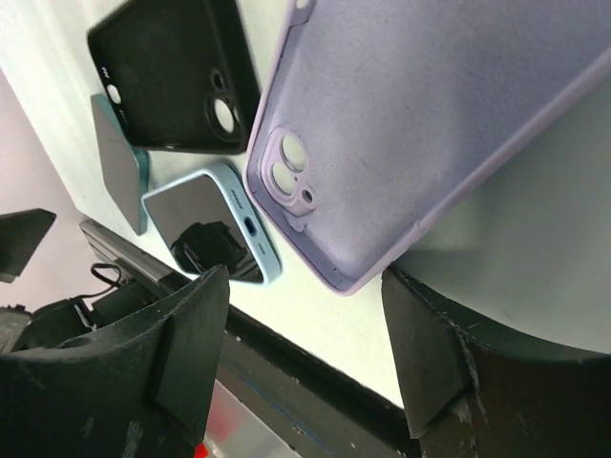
How far from the surface at (263, 192) is the surface at (292, 338)? A rough figure will do.
Answer:
5 inches.
Tell me the distance from the camera to the surface at (214, 223). A rough figure will do.
Answer:
9 inches.
Give the 3D distance separating the surface at (177, 133) and the surface at (52, 177). A rough figure will do.
Answer:
22 inches.
What's the range from the camera to the surface at (292, 338)? A rough figure will do.
Answer:
10 inches.
How far does the camera sit from the surface at (531, 232)? A rough figure will do.
Answer:
4 inches.
hey which is further back, the surface at (263, 192) or the surface at (177, 133)
Answer:
The surface at (177, 133).
